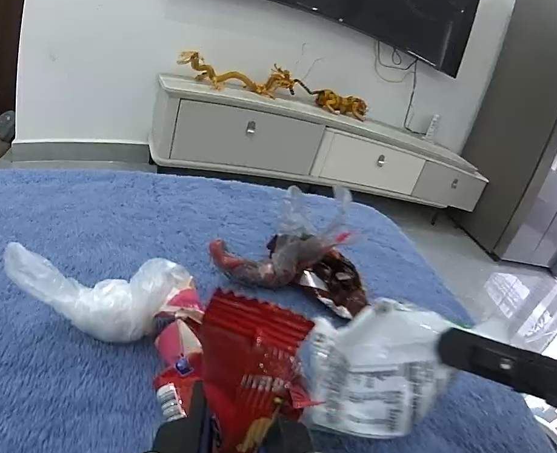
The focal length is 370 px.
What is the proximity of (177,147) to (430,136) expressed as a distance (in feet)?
4.70

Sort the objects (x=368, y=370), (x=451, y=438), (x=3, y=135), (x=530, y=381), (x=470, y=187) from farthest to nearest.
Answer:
1. (x=470, y=187)
2. (x=3, y=135)
3. (x=451, y=438)
4. (x=368, y=370)
5. (x=530, y=381)

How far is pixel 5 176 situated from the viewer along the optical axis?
30.8cm

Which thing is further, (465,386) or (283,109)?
(283,109)

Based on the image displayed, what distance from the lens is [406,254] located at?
40.1cm

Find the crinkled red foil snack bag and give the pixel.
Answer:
(251, 370)

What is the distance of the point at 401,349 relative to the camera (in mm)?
166

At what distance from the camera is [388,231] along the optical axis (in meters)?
0.44

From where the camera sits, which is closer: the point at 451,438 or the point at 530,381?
the point at 530,381

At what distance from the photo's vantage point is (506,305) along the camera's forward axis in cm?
152.8

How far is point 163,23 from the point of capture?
4.182 ft

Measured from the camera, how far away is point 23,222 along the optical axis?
25.4cm

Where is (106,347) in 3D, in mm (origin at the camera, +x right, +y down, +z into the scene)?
(-96, 66, 184)

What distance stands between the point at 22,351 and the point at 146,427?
8.4cm

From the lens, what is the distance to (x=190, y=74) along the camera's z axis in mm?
1422

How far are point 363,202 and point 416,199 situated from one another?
28.9 centimetres

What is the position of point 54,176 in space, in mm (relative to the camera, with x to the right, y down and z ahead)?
(-224, -60, 329)

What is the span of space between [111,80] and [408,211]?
1.64 meters
